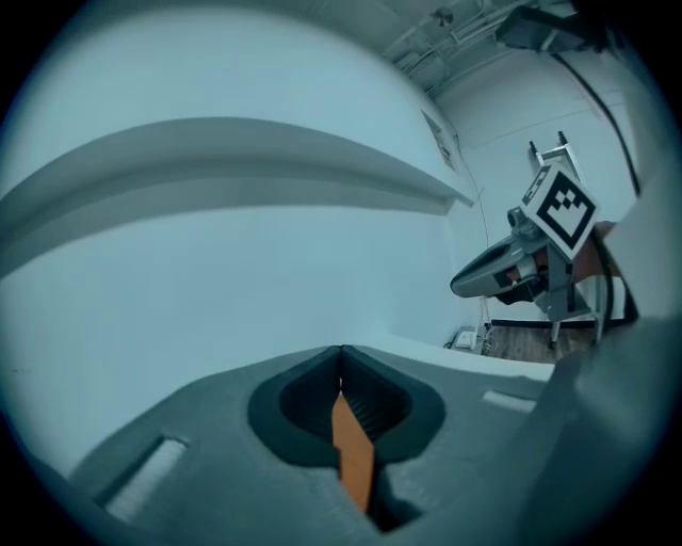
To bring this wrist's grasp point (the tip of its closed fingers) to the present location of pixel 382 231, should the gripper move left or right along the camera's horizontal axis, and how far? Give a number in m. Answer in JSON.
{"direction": "right", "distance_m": 0.169}

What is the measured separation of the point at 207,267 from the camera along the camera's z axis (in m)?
0.34

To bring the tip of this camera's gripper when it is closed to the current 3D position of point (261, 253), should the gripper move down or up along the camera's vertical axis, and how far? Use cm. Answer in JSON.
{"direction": "up", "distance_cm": 10.5}

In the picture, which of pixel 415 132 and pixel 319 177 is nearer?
pixel 319 177

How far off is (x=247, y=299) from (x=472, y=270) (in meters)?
0.48

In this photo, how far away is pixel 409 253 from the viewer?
77.9cm

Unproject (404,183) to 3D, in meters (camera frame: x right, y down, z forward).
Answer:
(0.339, -0.476, 0.773)

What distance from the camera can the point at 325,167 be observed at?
1.758ft

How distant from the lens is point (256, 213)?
410mm

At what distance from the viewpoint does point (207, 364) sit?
12.27 inches

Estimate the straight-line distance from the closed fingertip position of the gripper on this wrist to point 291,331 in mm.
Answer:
391

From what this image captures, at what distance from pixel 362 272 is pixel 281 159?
1.576 feet

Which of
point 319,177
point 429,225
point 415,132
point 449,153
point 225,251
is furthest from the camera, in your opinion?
point 449,153

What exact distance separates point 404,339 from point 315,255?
18.63 inches

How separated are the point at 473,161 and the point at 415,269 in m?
1.60

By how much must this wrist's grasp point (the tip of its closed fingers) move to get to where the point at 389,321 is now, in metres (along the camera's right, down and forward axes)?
(0.202, 0.164, 0.562)

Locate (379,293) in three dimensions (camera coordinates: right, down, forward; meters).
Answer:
(0.158, 0.090, 0.647)

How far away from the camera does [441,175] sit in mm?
781

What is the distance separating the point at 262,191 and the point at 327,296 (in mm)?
385

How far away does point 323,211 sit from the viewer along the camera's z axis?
1.734ft

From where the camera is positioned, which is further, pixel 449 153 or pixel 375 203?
pixel 449 153

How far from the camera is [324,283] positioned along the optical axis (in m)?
0.52

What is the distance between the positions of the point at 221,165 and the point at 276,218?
23.4 cm

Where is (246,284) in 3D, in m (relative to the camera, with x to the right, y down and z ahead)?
(-0.251, 0.032, 0.390)

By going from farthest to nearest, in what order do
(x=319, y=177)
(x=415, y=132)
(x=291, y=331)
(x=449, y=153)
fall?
(x=449, y=153) > (x=415, y=132) > (x=319, y=177) > (x=291, y=331)

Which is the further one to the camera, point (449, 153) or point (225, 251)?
point (449, 153)

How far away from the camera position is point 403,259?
74.4 centimetres
